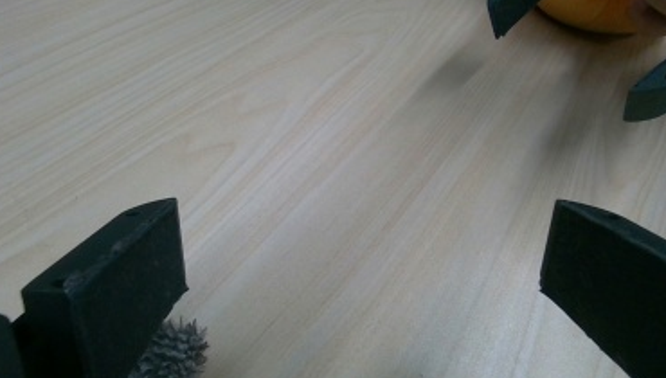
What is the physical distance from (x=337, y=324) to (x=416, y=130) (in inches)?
4.49

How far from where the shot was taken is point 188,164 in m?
0.183

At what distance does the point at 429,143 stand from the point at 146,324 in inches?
6.45

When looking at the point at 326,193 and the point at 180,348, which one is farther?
the point at 326,193

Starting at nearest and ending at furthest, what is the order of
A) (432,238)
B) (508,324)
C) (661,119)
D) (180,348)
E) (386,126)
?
(180,348) < (508,324) < (432,238) < (386,126) < (661,119)

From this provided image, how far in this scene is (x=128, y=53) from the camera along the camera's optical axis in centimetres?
23.1

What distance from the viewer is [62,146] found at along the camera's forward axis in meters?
0.183

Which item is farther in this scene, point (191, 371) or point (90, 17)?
point (90, 17)

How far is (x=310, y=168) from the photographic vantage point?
0.616 ft

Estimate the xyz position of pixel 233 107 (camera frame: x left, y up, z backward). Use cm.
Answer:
(5.4, 4.4, -21.0)

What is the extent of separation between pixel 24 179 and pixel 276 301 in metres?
0.127

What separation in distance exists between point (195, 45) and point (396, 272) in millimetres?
185

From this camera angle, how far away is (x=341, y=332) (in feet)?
0.466

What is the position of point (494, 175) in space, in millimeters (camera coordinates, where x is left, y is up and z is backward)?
(-80, 7, -195)

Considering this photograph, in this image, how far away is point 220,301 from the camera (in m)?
0.145

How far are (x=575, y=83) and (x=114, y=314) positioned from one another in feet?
0.920

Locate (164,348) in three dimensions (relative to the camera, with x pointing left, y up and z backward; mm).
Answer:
(44, -42, -101)

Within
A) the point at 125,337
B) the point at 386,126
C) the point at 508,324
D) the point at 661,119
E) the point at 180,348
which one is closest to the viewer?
the point at 125,337

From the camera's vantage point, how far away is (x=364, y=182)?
0.185 m

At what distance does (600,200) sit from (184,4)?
28.2cm

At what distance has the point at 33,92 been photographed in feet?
0.669

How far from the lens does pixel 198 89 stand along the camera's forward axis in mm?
216
